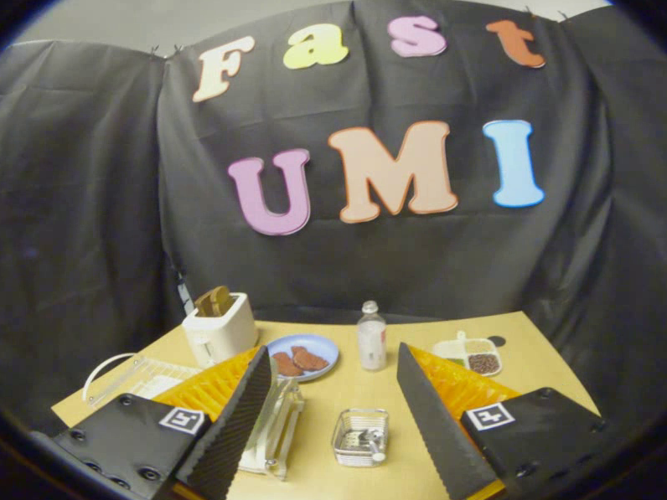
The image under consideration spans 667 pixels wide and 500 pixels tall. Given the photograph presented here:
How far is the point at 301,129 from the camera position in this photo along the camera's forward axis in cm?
76.8

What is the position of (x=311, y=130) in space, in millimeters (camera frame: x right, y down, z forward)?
(-70, -418, 763)

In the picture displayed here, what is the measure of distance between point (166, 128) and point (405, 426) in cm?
129.3

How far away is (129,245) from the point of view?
798mm

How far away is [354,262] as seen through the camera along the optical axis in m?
0.860

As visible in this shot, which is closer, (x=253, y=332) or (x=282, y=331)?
(x=253, y=332)

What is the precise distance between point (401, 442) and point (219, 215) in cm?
93.0

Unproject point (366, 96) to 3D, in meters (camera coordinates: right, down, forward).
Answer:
(0.096, -0.526, 0.698)

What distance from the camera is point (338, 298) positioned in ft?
3.020

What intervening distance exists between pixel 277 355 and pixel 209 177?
707mm

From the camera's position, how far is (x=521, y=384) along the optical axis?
0.397 metres

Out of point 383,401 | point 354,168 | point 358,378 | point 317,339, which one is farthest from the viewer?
point 354,168

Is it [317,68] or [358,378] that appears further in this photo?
[317,68]

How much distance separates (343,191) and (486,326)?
60.8 cm

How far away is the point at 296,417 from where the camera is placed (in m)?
0.427

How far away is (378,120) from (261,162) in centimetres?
39.9

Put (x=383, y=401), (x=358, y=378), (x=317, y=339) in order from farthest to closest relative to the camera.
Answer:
1. (x=317, y=339)
2. (x=358, y=378)
3. (x=383, y=401)

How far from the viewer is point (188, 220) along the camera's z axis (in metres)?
0.940

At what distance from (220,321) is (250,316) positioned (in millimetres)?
146

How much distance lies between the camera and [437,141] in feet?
2.272

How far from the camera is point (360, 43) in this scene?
0.645 m

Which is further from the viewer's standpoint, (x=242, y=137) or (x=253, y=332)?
(x=242, y=137)

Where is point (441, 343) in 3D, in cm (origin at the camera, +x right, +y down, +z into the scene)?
(26.0, 26.5, 59.7)
